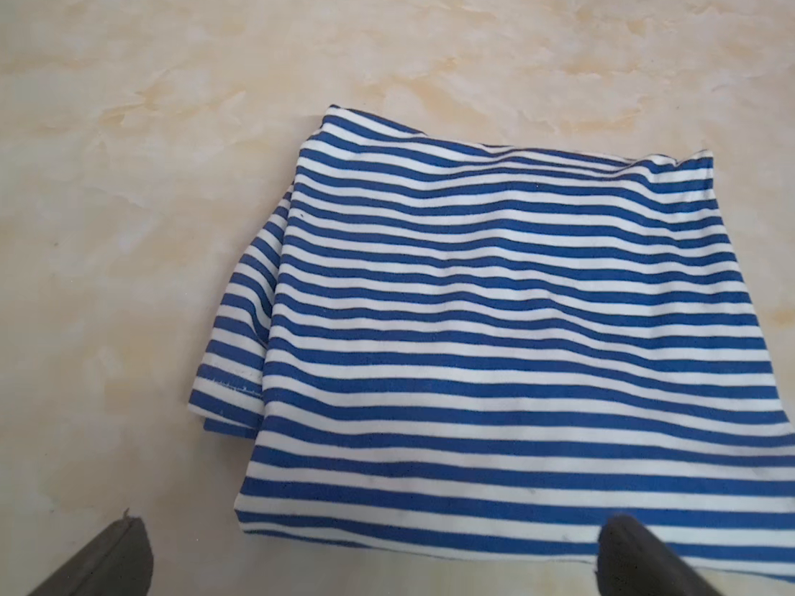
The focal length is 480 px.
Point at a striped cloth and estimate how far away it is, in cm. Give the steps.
Pixel: (487, 364)
Edge pixels: (218, 311), (773, 378)
Size in pixels = √((773 − 218)² + (378 − 311)²) = 559 px
Physical size ≈ 22.9 cm
Distance = focal length × physical size ÷ size in pixels = 480 × 22.9 ÷ 559 = 19.7 cm
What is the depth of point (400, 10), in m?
0.335
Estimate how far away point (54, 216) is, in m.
0.228
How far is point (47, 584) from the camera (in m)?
0.074
